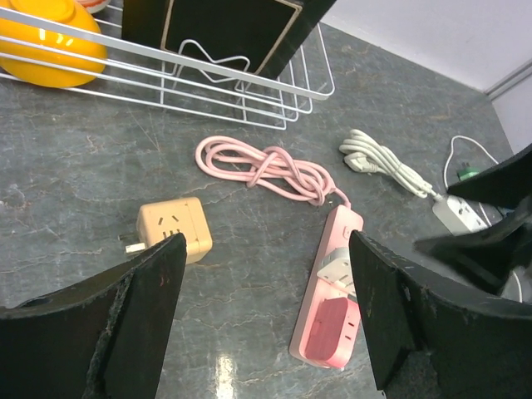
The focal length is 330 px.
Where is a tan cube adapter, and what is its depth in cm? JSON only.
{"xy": [161, 219], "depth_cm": 29.9}
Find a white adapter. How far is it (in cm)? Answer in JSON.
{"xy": [453, 211], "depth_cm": 54.2}
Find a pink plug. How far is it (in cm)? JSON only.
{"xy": [327, 323], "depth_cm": 32.5}
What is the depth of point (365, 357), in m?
0.395
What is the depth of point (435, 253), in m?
0.289
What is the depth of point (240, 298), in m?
0.359
